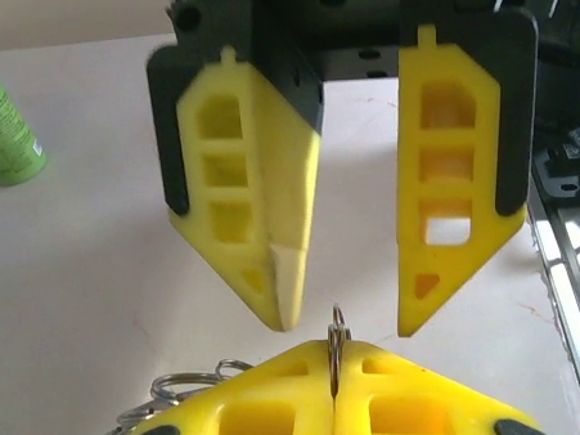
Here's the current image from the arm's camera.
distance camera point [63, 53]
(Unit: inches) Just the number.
25

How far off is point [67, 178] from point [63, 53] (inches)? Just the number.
10

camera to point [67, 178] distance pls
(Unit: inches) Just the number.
18

